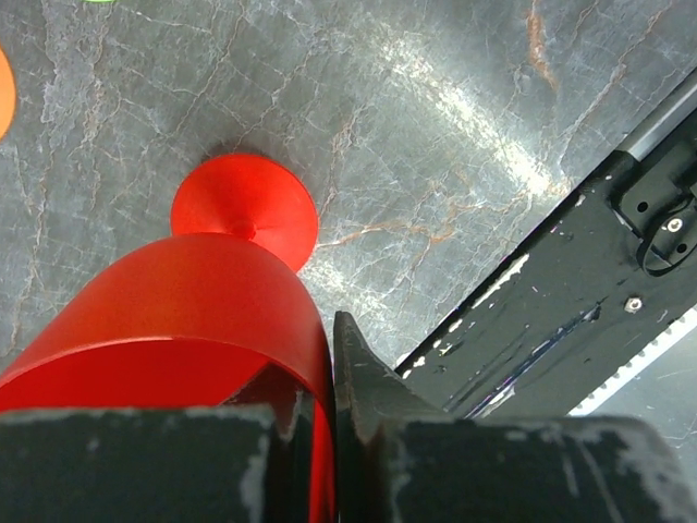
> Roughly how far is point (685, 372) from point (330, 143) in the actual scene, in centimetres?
That's roughly 29.0cm.
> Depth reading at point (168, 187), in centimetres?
25.3cm.
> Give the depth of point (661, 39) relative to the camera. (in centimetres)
Somewhere near 24.4cm.
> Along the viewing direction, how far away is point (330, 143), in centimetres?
25.1cm from the camera.
